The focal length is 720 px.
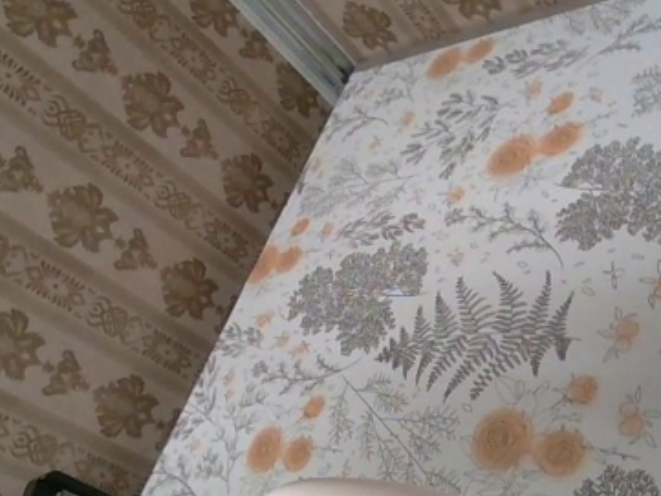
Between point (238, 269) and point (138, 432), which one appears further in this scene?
point (238, 269)

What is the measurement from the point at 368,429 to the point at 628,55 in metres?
0.34

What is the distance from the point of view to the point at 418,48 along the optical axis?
2.609 ft

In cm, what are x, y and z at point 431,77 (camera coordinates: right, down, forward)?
(9.9, -16.5, 71.8)

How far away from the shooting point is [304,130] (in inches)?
34.95

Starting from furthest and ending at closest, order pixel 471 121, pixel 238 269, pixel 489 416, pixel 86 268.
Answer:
pixel 238 269
pixel 86 268
pixel 471 121
pixel 489 416

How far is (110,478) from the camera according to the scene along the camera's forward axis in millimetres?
713

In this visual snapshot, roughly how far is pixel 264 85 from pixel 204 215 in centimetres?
17.4

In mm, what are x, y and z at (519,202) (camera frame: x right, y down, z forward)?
(140, -33, 537)

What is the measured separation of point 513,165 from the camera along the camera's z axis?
0.56 meters

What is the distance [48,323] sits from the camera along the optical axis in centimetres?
68.0

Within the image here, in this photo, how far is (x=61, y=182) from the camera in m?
0.69

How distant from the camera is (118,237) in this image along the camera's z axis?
2.391ft

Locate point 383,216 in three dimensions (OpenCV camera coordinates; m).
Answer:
(0.047, -0.027, 0.643)

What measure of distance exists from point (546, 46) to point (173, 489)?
1.655 ft

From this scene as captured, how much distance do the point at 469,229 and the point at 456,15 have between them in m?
0.30

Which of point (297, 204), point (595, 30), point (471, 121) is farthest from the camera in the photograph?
point (297, 204)

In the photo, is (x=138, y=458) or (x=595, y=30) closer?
(x=595, y=30)

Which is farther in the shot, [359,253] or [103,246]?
[103,246]

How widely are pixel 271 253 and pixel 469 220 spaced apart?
0.24 metres

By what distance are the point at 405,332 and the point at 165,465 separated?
0.28m

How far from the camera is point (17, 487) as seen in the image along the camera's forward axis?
2.146 feet

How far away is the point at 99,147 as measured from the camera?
71.9 centimetres
